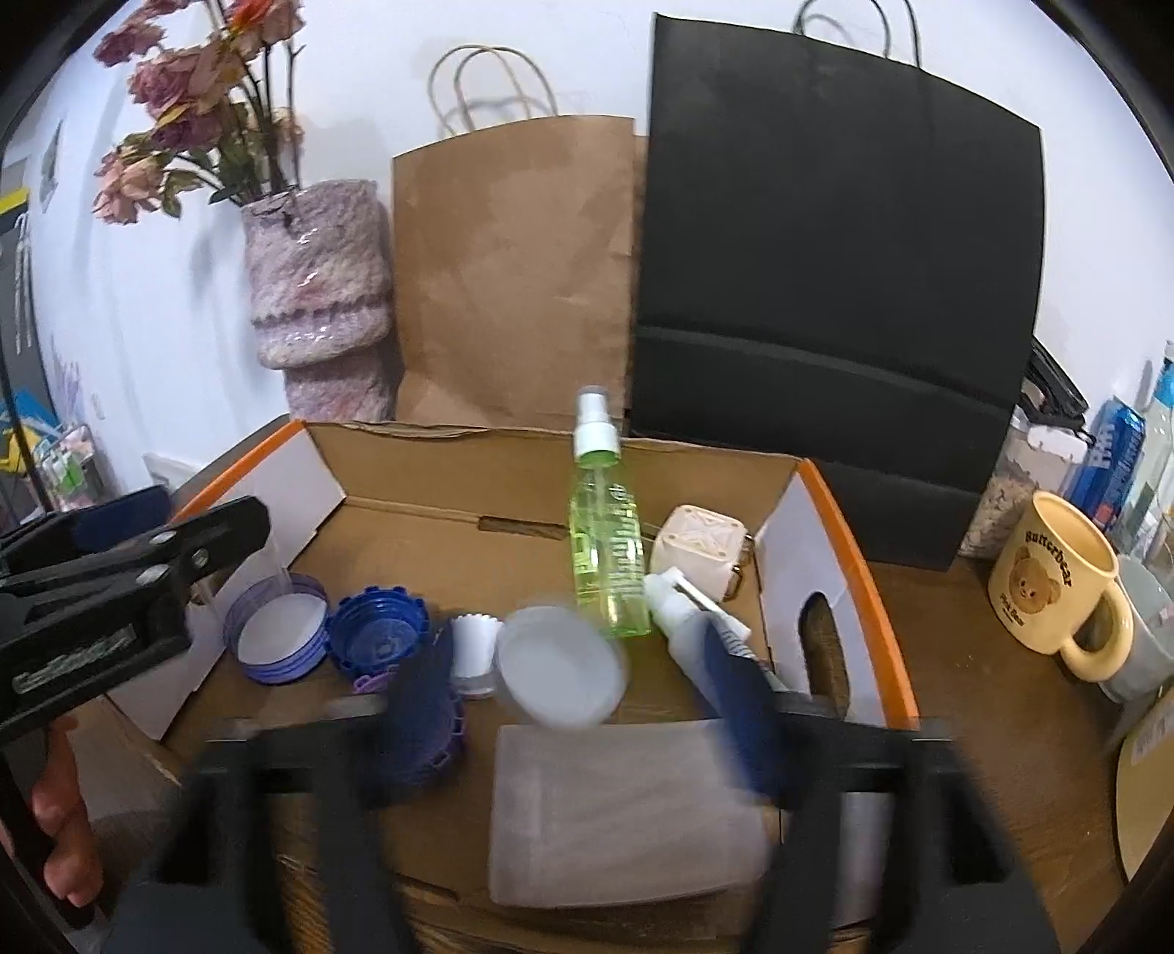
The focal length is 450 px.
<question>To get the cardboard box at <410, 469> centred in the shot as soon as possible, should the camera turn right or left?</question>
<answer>left</answer>
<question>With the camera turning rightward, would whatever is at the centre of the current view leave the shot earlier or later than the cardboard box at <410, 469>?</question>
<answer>later</answer>
